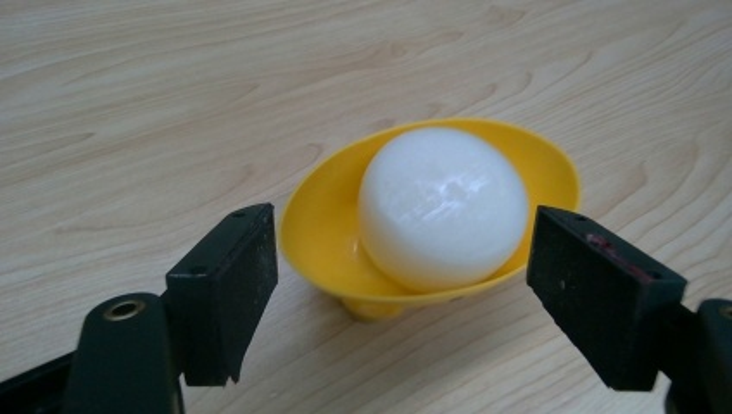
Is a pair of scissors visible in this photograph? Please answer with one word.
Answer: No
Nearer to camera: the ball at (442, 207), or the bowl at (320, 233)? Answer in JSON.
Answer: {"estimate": "ball"}
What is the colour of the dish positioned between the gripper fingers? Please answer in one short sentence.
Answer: The dish is yellow.
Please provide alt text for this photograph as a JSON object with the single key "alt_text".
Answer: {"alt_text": "A smooth white rounded object resting in a yellow oval dish on a wood-grain surface, with two black gripper fingers in the foreground."}
